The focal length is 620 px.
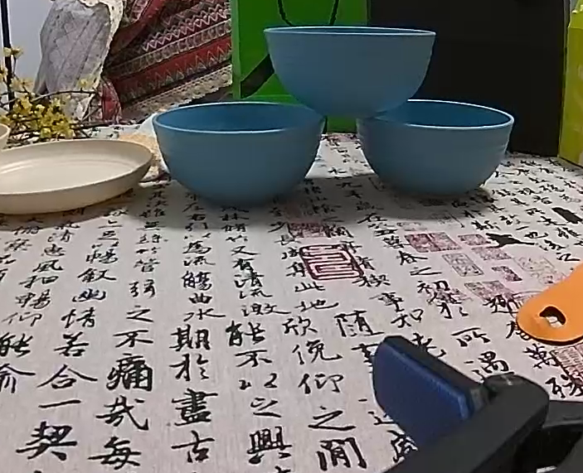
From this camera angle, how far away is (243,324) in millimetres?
340

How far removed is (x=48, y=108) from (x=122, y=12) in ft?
1.704

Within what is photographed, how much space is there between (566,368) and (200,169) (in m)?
0.324

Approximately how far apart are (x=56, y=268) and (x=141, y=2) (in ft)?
3.233

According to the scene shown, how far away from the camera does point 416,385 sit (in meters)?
0.117

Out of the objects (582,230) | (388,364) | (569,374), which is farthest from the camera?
(582,230)

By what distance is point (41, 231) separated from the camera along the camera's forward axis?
0.466 metres

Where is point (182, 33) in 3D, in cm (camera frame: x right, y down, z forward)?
(-23.1, -44.7, 129.4)

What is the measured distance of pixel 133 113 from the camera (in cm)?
132.6

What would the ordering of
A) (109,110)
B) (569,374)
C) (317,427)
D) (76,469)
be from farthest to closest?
(109,110)
(569,374)
(317,427)
(76,469)

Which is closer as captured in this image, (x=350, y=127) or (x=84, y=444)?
(x=84, y=444)

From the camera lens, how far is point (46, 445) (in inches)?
9.25

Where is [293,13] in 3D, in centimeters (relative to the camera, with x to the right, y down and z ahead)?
(0.8, -28.6, 76.2)

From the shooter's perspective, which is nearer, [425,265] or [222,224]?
[425,265]

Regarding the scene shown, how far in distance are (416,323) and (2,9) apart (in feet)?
6.400

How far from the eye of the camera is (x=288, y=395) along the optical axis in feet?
0.919

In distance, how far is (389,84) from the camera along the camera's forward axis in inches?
19.40

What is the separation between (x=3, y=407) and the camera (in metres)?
0.255

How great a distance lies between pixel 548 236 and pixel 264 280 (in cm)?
23.9

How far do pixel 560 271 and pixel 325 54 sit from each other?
244 millimetres

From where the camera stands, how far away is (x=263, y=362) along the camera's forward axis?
0.308m

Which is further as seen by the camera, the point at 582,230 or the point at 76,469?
the point at 582,230

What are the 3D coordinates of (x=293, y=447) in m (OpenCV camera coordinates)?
(0.003, 0.087, 0.246)
